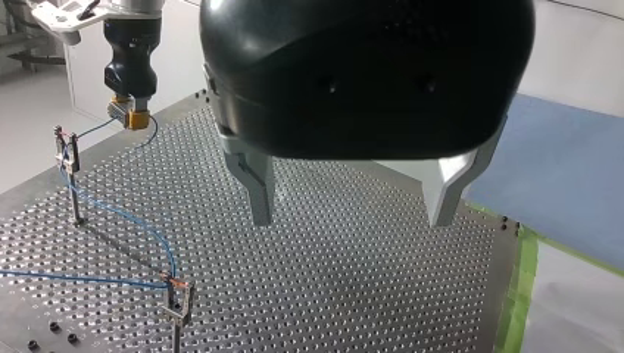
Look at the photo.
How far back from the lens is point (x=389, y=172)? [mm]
1021
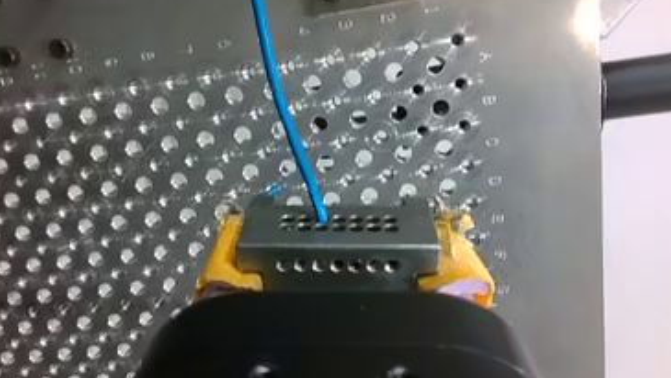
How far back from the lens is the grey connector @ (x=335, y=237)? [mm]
113
